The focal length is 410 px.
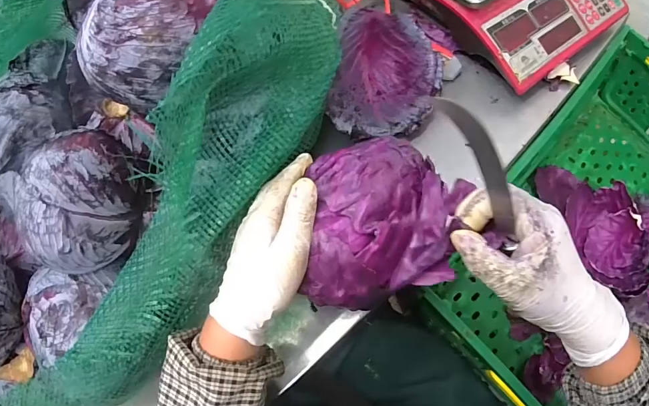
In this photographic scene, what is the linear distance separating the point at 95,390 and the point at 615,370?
0.43 m

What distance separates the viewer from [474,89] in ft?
1.54

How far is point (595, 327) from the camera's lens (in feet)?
0.70

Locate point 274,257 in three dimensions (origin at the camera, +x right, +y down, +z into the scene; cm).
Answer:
(-3.4, 3.8, 27.8)

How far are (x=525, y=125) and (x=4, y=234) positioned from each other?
0.61m

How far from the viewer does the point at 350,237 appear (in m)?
0.28

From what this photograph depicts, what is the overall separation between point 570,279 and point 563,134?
22.90 inches

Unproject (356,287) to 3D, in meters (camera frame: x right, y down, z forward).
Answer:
(0.023, 0.061, 0.291)

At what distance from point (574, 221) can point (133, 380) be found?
654 millimetres

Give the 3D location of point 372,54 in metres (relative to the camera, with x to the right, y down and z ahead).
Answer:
(0.060, -0.182, 0.474)

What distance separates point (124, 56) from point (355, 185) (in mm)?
204

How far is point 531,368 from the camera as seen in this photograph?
1.767 feet

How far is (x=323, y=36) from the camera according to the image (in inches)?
13.00

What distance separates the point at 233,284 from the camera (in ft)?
0.95

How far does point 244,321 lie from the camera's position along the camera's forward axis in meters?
0.28

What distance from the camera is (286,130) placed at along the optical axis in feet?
1.11

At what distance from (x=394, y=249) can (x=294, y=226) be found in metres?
0.07

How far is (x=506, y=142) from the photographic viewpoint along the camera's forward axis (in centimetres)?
43.6
